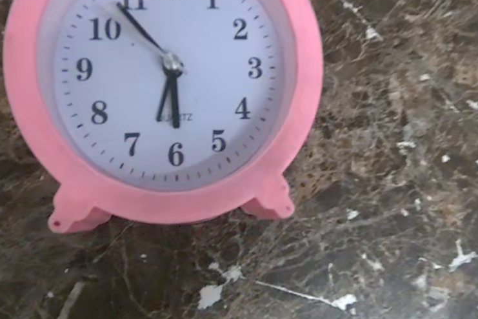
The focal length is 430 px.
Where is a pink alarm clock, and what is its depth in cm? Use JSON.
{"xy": [166, 50], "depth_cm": 15.7}
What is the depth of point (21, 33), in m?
0.136
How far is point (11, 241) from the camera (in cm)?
16.2
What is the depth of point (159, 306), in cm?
16.8
